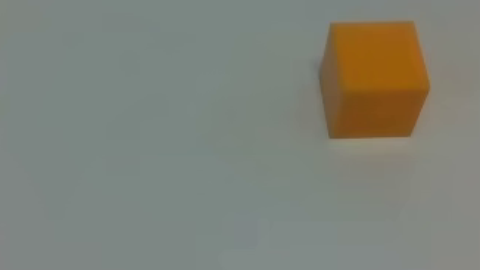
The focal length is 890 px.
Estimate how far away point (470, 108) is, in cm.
41.1
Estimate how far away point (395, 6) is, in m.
0.451
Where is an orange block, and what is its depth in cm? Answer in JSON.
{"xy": [374, 77], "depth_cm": 37.5}
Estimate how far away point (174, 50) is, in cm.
42.7
